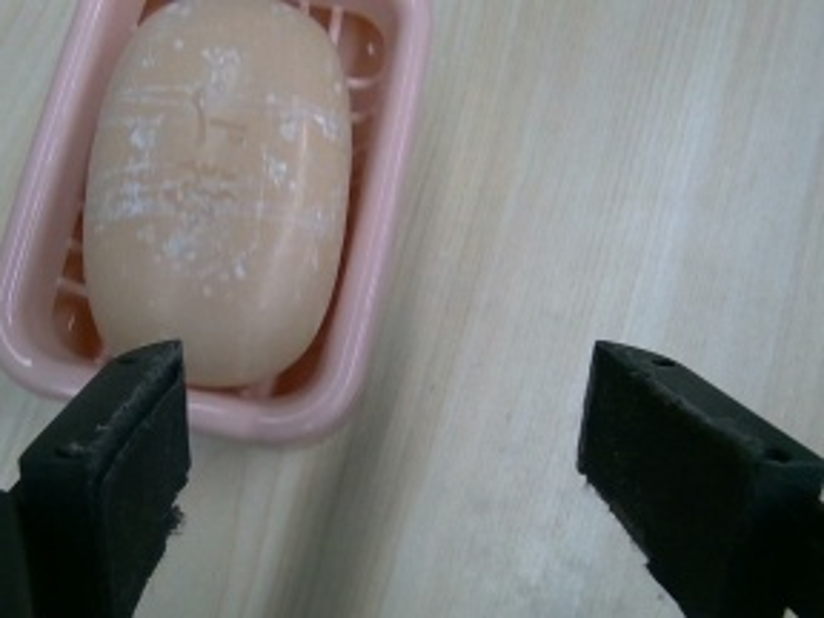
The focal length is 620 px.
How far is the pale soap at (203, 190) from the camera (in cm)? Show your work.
True span ≈ 5.5 cm
Endpoints: (90, 181), (347, 202)
Span in the image = √((347 - 90)² + (202 - 181)²) = 258 px
Distance = focal length · true span / span in the image = 620 · 5.5 / 258 = 13.2 cm
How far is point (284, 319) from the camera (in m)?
0.129
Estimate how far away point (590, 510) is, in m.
0.161
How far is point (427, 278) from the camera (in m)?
0.170
